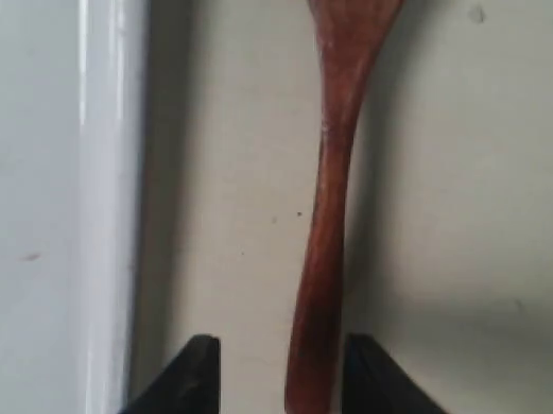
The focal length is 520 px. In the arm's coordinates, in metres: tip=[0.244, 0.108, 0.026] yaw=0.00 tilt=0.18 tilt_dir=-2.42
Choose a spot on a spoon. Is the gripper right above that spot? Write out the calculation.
Spoon: at (329, 235)
Spot straight below the gripper: (298, 292)
Offset right in the image ≈ 0.007 m
Offset up in the image ≈ 0.020 m
Image right, in the arm's axes = (cos(yaw), sin(yaw)) = (cos(0.00), sin(0.00)) = (1.000, 0.000)
Image up, in the arm's axes = (-sin(yaw), cos(yaw)) = (0.000, 1.000)
Move = offset right × image right + offset up × image up = 0.007 × (1.000, 0.000) + 0.020 × (0.000, 1.000) = (0.007, 0.020) m
Target = tip + move = (0.244, 0.108) + (0.007, 0.020) = (0.251, 0.128) m
Length of the move = √(0.007² + 0.020²) = 0.021 m
Lined up (within 0.02 m)? 0.021 ≥ 0.02, so no
